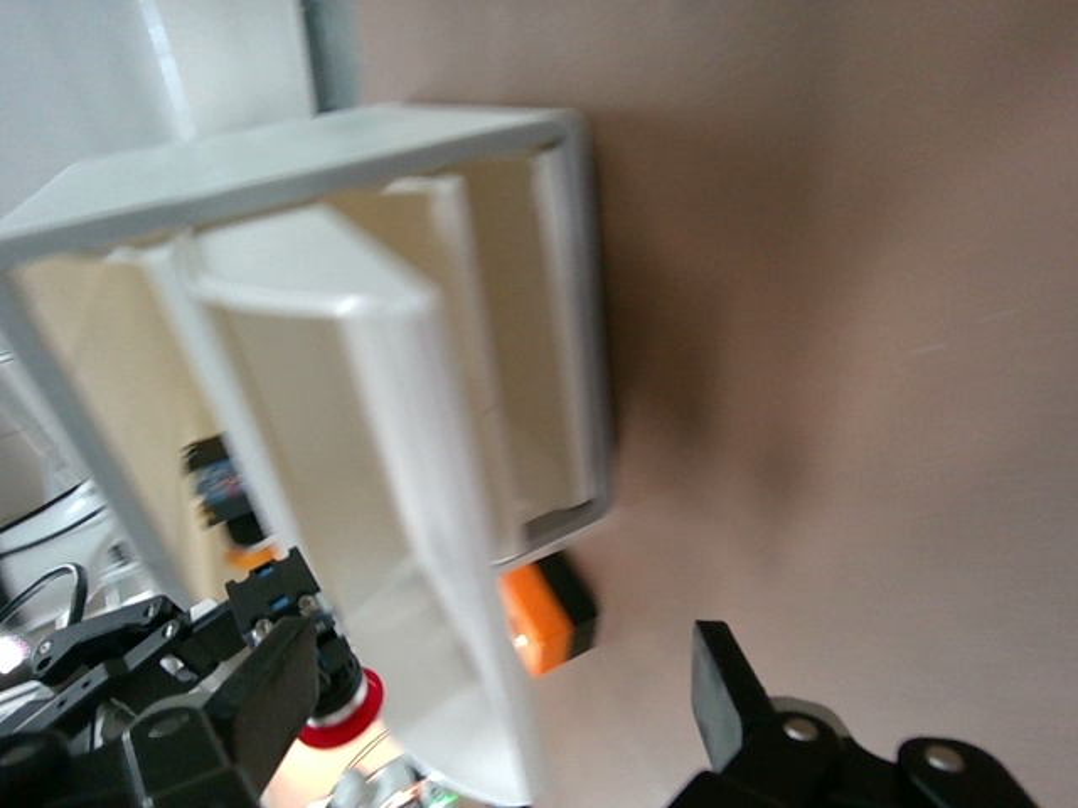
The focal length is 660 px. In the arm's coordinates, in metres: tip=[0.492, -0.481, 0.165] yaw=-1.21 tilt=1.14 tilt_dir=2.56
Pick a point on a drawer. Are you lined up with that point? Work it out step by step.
Drawer: at (428, 457)
Spot straight below the gripper: (928, 432)
Gap right in the image ≈ -0.097 m
Gap up in the image ≈ -0.014 m
Image right, in the arm's axes = (cos(yaw), sin(yaw)) = (cos(-1.21), sin(-1.21)) = (0.353, -0.936)
Image up, in the arm's axes = (-sin(yaw), cos(yaw)) = (0.936, 0.353)
Move = gap right · image right + gap up · image up = -0.097 · (0.353, -0.936) + (-0.014) · (0.936, 0.353) = (-0.047, 0.086) m
New position = tip + move = (0.492, -0.481) + (-0.047, 0.086) = (0.445, -0.395) m
Length of the move = √((-0.047)² + 0.086²) = 0.098 m
Lined up (within 0.02 m)? 0.098 ≥ 0.02, so no
